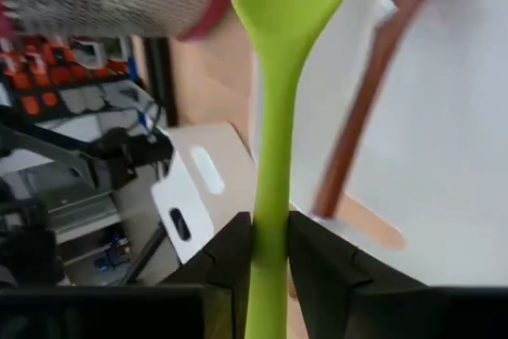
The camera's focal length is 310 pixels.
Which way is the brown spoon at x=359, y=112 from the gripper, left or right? Right.
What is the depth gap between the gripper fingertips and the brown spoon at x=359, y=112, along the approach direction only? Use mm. 42 mm.
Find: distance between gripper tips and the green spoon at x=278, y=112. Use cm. 3.9 cm.
